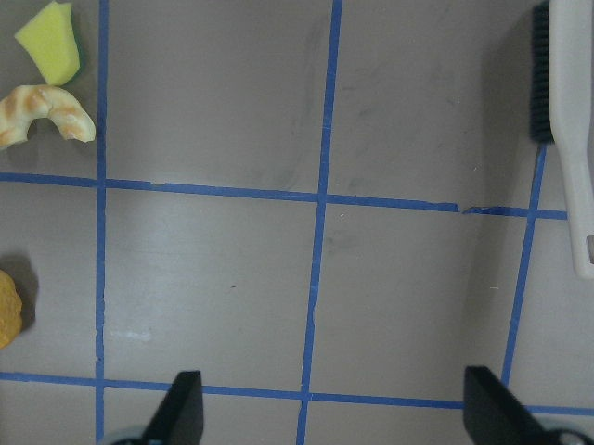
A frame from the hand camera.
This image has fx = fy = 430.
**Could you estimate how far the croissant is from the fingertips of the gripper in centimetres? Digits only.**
44.1

